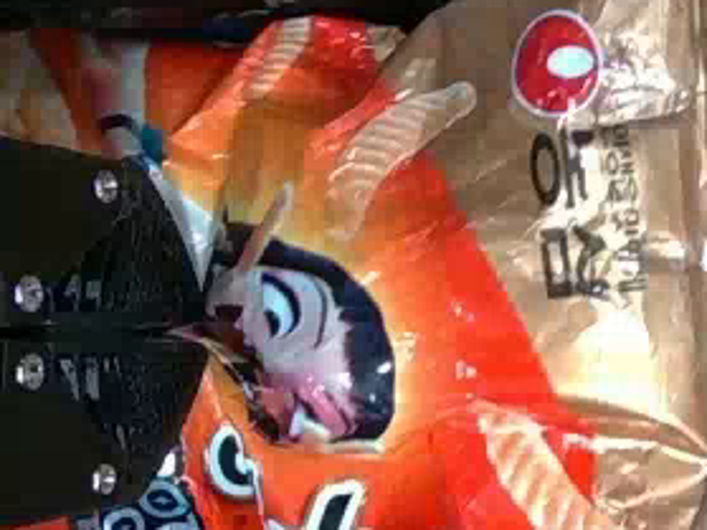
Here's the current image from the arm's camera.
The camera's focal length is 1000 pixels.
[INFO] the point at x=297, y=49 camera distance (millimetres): 186
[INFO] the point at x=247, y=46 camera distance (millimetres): 196
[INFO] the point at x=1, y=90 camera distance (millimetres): 214
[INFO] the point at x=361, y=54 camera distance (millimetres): 181
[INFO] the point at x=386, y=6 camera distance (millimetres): 191
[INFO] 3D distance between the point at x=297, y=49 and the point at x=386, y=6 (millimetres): 19
